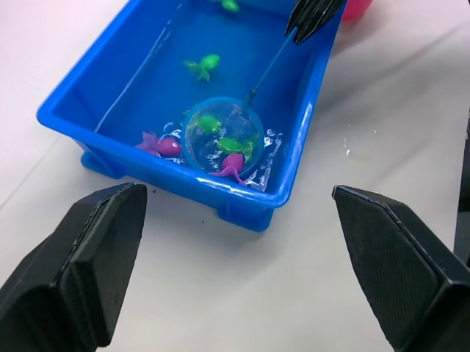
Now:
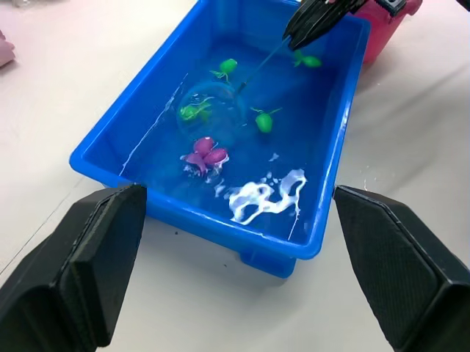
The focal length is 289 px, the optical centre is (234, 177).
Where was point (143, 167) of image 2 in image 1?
[120, 127]
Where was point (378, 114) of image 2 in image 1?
[364, 71]
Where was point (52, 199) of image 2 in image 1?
[31, 160]
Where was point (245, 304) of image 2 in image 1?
[223, 258]
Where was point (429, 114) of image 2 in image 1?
[416, 71]
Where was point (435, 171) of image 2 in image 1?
[417, 129]
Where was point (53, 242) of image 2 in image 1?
on the gripper
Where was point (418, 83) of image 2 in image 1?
[408, 39]
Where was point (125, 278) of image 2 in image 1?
on the gripper
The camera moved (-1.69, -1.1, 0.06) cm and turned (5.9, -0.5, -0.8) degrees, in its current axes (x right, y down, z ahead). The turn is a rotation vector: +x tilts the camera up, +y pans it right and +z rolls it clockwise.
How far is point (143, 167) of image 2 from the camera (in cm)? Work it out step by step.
Same point in image 1: (120, 127)
Lens distortion: small
Without the rotation = (120, 127) rotated by (-5.9, 0.5, 0.8) degrees = (125, 156)
Disparity in x = 125 − 143 = -18 px
Pixels from centre = 125 − 234 = -109 px
Depth = (focal length × move right − pixels from centre × move ahead) ÷ disparity = (289 × (-1.69) − (-109) × 0.06) ÷ (-18) = (-488.41 − (-6.54)) ÷ (-18) = -481.87 ÷ (-18) = 26.8 cm
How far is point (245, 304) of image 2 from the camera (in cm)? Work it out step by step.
Same point in image 1: (223, 258)
Lens distortion: small
Without the rotation = (223, 258) rotated by (-5.9, 0.5, 0.8) degrees = (224, 291)
Disparity in x = 224 − 245 = -21 px
Pixels from centre = 224 − 234 = -10 px
Depth = (focal length × move right − pixels from centre × move ahead) ÷ disparity = (289 × (-1.69) − (-10) × 0.06) ÷ (-21) = (-488.41 − (-0.6)) ÷ (-21) = -487.81 ÷ (-21) = 23.2 cm
